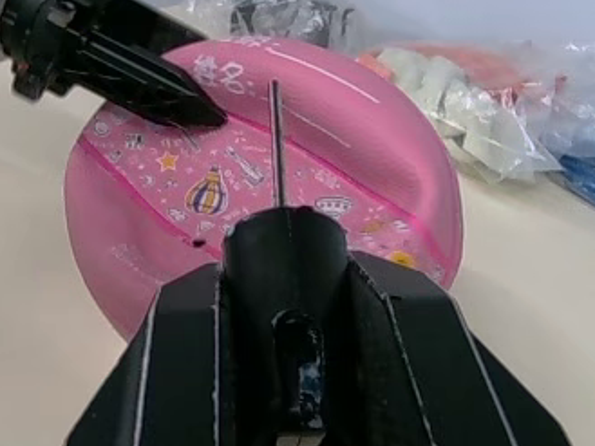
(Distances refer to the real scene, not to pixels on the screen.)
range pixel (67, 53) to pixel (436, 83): 0.367 m
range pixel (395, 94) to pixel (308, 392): 0.223 m
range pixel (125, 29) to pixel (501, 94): 0.363 m
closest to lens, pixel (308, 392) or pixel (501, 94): pixel (308, 392)
